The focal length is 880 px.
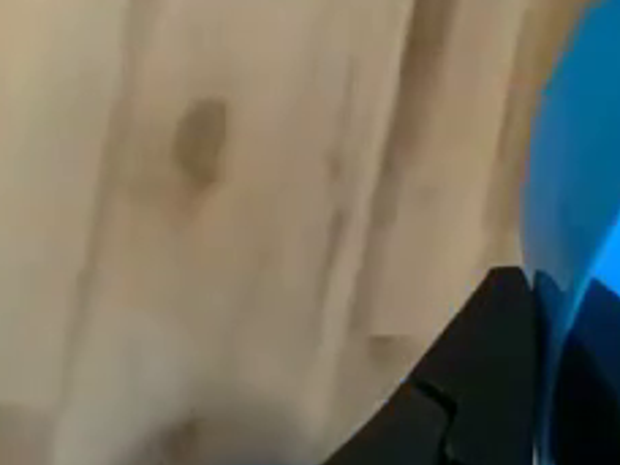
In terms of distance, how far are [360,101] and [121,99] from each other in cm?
8.4

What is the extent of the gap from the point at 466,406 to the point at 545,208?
42 millimetres

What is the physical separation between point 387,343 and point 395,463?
0.919 ft

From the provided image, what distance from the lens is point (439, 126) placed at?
0.34 metres

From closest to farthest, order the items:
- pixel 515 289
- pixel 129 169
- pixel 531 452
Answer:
1. pixel 531 452
2. pixel 515 289
3. pixel 129 169

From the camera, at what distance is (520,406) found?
7.0 cm

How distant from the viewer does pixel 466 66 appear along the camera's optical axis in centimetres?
33.4

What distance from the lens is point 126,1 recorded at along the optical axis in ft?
1.03

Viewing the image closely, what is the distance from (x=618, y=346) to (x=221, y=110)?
257mm

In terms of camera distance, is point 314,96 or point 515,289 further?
point 314,96

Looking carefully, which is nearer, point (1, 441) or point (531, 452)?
point (531, 452)

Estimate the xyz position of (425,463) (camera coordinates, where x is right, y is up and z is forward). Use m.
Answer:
(0.008, -0.016, 0.062)

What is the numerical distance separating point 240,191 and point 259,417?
0.08 m

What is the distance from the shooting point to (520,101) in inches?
13.32

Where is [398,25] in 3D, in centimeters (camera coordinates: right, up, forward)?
(3.4, 7.8, 32.9)

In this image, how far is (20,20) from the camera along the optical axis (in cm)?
31.1

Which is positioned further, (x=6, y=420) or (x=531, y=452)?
(x=6, y=420)

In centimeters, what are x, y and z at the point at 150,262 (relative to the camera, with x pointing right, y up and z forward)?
(-5.4, -1.0, 32.5)

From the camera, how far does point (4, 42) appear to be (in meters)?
0.31

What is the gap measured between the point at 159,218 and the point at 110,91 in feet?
0.15

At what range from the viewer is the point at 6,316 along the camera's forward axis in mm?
320

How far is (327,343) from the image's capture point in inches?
13.26

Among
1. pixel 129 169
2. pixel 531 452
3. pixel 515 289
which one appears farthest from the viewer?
pixel 129 169
